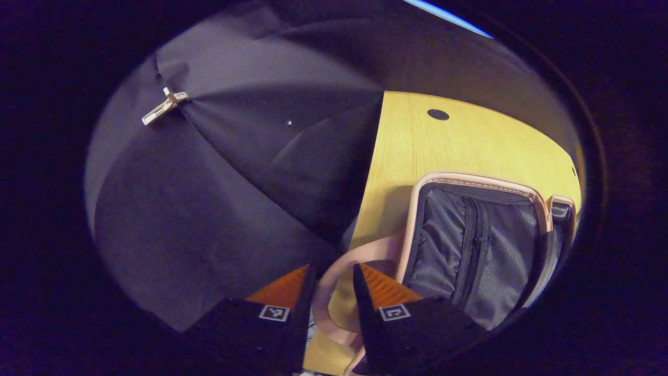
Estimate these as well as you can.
Quick one: depth of point <424, 305>? Give it in centimeters. A rough figure will do. Leave out the unit. 6
